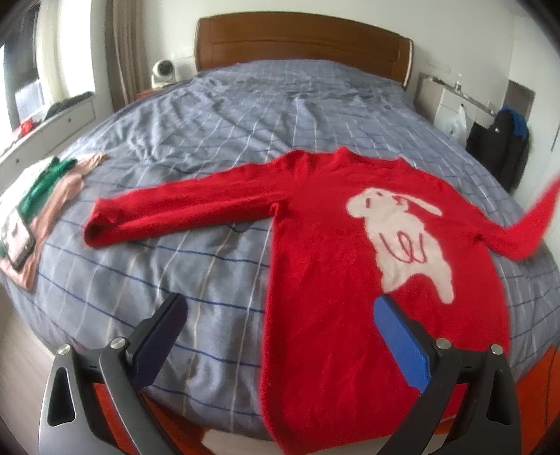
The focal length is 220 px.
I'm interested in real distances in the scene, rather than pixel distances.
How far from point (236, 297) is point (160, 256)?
10.3 cm

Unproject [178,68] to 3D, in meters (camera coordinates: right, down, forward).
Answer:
(-0.988, -1.570, 1.618)

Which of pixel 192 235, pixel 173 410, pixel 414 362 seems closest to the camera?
pixel 414 362

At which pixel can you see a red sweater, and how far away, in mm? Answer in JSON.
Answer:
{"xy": [317, 252], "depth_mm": 237}

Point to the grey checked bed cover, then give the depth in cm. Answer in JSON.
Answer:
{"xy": [195, 129], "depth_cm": 49.0}

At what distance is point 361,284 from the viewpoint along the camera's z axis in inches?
8.36

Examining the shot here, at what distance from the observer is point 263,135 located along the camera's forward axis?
464 mm

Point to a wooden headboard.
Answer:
(300, 39)

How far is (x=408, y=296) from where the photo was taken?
20.2 centimetres

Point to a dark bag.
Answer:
(505, 144)

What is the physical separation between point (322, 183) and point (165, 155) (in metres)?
0.308

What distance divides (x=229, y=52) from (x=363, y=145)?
1638 millimetres

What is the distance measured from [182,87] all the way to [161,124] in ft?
2.379

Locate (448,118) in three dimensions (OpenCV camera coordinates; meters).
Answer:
(1.315, -0.863, 1.214)

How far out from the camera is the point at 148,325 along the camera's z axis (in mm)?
71

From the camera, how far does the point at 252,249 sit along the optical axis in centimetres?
24.5

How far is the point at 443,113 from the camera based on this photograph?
3.979ft

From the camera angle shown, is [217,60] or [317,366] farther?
[217,60]

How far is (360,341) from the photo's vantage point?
0.176 meters

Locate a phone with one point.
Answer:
(17, 241)

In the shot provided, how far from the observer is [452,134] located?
1234mm

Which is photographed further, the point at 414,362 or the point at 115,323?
the point at 115,323
